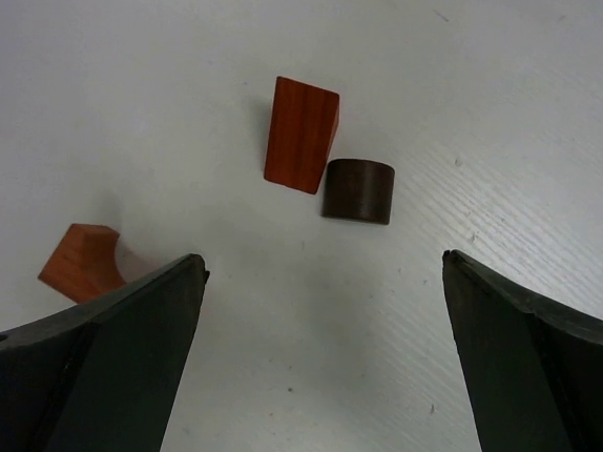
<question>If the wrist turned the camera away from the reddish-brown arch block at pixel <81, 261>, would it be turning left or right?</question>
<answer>Right.</answer>
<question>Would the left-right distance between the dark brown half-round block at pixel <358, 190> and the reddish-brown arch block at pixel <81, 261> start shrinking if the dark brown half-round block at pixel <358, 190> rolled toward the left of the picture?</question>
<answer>Yes.</answer>
